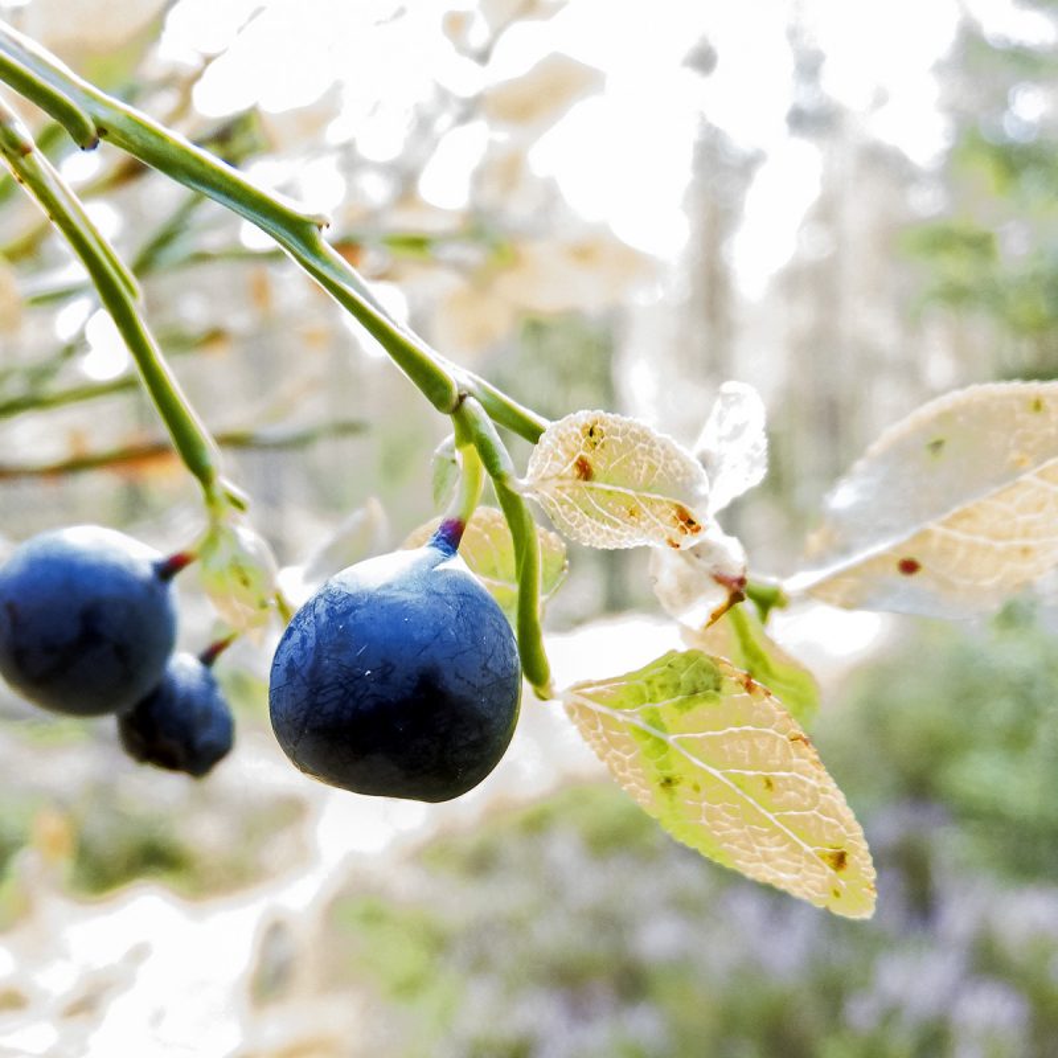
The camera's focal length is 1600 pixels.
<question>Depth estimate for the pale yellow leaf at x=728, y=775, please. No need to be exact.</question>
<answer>Approximately 6 cm.</answer>
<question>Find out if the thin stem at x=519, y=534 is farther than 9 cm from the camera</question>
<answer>no</answer>
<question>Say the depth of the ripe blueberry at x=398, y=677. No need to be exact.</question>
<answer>About 5 cm.</answer>
